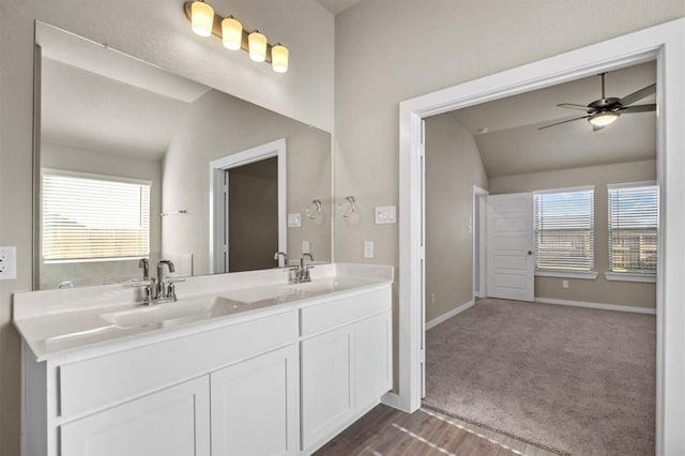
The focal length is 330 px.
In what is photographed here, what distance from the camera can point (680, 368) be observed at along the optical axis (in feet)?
4.55

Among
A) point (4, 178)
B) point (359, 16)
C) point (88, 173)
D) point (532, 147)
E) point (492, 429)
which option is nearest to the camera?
point (4, 178)

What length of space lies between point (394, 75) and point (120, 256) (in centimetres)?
199

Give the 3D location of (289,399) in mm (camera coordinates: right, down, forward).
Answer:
(-246, 798, 1555)

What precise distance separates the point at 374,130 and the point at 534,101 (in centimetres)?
288

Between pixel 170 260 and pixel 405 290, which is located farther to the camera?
pixel 405 290

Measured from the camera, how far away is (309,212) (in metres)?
2.51

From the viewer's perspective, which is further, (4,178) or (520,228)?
(520,228)

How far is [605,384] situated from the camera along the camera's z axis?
2.67 metres

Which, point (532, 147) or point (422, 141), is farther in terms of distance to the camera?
point (532, 147)

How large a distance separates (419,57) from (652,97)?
12.8ft

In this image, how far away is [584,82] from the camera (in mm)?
3625

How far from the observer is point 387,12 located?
2.36m

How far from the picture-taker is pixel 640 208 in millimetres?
5227

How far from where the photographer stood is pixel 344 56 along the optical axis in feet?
8.58

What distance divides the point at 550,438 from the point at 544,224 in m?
5.06

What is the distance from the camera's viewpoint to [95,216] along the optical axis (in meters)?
1.50

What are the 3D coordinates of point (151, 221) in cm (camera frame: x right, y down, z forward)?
(-96, -3, 167)

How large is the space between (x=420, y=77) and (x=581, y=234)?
518 cm

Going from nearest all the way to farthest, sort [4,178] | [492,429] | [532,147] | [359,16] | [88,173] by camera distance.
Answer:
[4,178] < [88,173] < [492,429] < [359,16] < [532,147]

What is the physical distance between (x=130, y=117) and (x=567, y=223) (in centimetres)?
658

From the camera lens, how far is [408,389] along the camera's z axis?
2.22m

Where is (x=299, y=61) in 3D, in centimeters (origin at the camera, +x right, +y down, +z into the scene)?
(-31, -118, 238)
